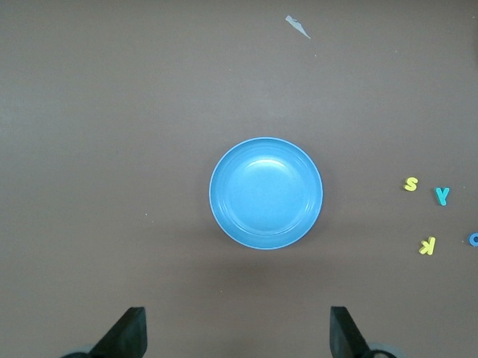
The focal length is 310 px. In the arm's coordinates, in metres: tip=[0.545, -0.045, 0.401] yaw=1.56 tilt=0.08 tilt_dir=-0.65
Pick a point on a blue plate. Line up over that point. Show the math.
Blue plate: pixel (266, 193)
Going straight down, the gripper lands at: (263, 197)
Error right in the image ≈ 0.005 m
Error up in the image ≈ 0.006 m
Image right, in the arm's axes = (cos(yaw), sin(yaw)) = (cos(1.56), sin(1.56)) = (0.011, 1.000)
Image up, in the arm's axes = (-sin(yaw), cos(yaw)) = (-1.000, 0.011)
Move = error right · image right + error up · image up = 0.005 · (0.011, 1.000) + 0.006 · (-1.000, 0.011) = (-0.006, 0.005) m
New position = tip + move = (0.545, -0.045) + (-0.006, 0.005) = (0.539, -0.040) m
Distance to move = √((-0.006)² + 0.005²) = 0.008 m
Lined up already (within 0.02 m)? 0.008 < 0.02, so yes
